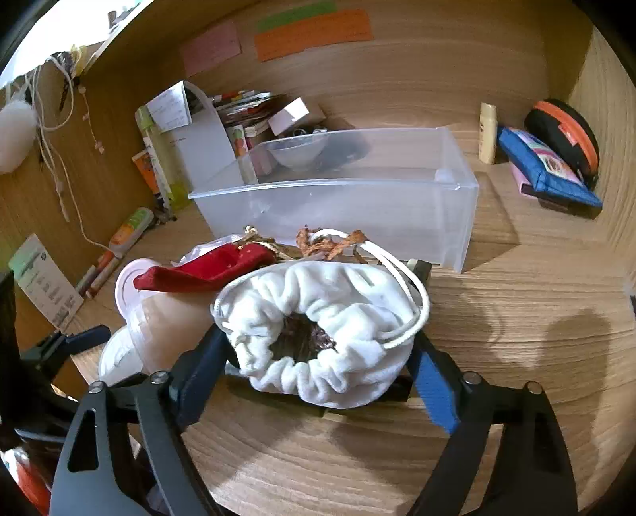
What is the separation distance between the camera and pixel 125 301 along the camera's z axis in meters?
0.169

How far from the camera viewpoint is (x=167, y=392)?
0.062m

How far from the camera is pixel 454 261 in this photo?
17.1 cm

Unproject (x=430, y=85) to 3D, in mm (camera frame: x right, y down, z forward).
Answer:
(189, -290, 286)

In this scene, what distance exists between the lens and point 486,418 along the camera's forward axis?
4.8 cm

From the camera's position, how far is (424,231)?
16.4 cm

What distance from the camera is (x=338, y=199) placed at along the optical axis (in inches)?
6.78

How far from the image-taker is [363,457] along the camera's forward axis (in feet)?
0.318

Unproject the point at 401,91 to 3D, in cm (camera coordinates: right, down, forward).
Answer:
(14.4, -28.4, 31.2)

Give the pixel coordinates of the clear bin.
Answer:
(456, 186)

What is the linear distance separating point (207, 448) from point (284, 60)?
1.708 feet

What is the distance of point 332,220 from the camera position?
7.45 inches

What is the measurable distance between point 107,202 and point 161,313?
39.3 cm

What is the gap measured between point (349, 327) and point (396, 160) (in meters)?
0.261

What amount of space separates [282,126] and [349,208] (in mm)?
261

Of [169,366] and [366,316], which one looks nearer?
[366,316]

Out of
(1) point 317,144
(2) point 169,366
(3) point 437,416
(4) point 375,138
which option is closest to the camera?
(3) point 437,416

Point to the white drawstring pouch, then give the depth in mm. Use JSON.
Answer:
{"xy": [322, 325], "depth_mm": 87}

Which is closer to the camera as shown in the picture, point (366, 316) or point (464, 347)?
point (366, 316)
